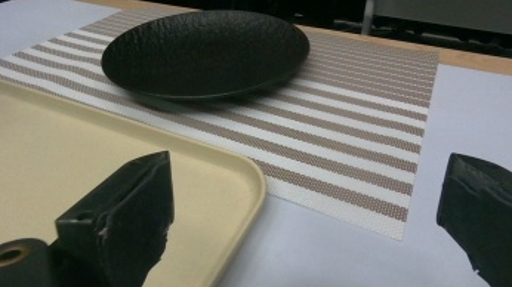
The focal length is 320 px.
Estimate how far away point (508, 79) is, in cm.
32.4
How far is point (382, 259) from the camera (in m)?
0.17
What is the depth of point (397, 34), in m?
1.90
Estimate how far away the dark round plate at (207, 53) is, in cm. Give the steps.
Physical span: about 20.2 cm
Opposite edges: (102, 54), (307, 54)
Span in the image = 307 - 102 = 205 px
Distance = focal length * physical span / span in the image = 320 * 20.2 / 205 = 31.5 cm
